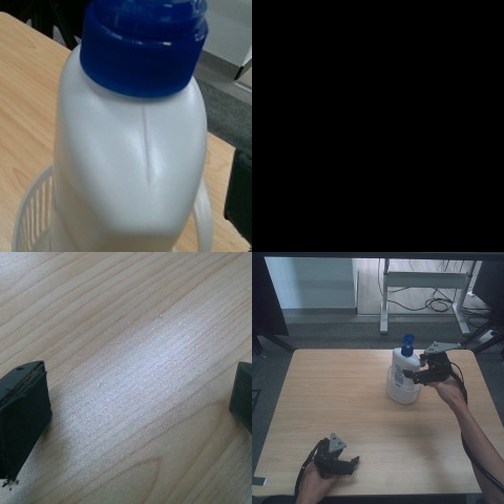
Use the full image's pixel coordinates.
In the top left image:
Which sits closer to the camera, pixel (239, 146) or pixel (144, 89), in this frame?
Pixel (144, 89).
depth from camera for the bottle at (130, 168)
8.9 cm.
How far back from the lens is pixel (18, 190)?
30.0 cm.
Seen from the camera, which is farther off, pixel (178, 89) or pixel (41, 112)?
Pixel (41, 112).
